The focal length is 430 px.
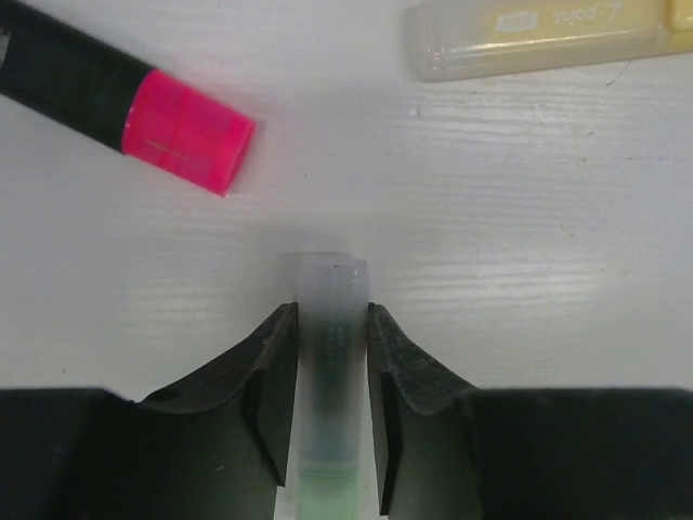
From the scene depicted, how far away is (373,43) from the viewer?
0.133 meters

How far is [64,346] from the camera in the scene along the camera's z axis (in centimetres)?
15.2

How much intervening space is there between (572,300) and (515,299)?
0.023m

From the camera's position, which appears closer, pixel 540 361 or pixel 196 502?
pixel 196 502

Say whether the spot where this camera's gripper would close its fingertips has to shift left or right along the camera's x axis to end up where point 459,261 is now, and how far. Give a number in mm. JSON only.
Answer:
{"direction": "right", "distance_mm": 46}

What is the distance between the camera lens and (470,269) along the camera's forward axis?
6.19 inches

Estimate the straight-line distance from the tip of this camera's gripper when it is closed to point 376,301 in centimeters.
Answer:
1.8

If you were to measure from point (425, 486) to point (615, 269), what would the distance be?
146mm

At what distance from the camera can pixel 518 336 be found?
6.56 inches

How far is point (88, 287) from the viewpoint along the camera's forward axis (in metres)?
0.147

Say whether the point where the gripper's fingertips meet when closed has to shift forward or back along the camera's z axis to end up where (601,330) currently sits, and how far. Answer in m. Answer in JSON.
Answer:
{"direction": "forward", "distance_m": 0.020}

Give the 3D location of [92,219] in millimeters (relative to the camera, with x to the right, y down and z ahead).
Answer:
(-86, -16, 141)

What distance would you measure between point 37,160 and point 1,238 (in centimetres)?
3.0

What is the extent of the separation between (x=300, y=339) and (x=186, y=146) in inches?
2.76

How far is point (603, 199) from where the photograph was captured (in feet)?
0.505

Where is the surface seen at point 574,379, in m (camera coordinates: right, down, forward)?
(0.093, 0.047, 0.174)

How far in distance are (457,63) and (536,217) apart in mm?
61

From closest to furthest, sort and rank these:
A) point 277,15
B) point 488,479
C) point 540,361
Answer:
point 488,479
point 277,15
point 540,361

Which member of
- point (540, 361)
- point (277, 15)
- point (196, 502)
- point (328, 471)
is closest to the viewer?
point (196, 502)

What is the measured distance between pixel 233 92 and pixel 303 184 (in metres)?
0.036

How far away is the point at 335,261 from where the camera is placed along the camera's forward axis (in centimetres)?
14.5

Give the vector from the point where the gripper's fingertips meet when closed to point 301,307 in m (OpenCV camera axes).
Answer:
(-0.010, -0.002, -0.005)

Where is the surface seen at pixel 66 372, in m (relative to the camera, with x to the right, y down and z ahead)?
(-0.105, 0.039, 0.155)

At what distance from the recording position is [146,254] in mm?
146

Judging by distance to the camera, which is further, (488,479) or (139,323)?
(139,323)

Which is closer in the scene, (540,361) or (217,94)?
(217,94)

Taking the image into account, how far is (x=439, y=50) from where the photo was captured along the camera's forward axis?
12.9 cm
